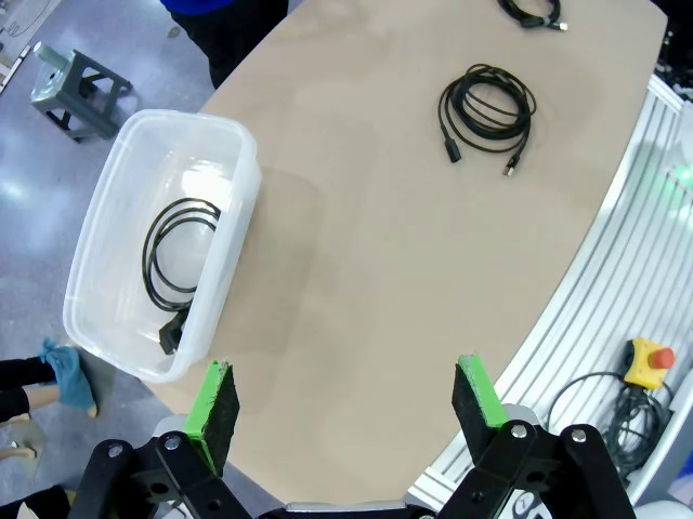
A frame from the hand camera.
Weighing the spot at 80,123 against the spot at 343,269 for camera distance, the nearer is the spot at 343,269.
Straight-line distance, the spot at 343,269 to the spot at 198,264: 8.2 inches.
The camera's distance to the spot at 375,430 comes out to 19.3 inches.
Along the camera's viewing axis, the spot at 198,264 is 21.1 inches out.
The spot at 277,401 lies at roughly 20.0 inches from the camera.
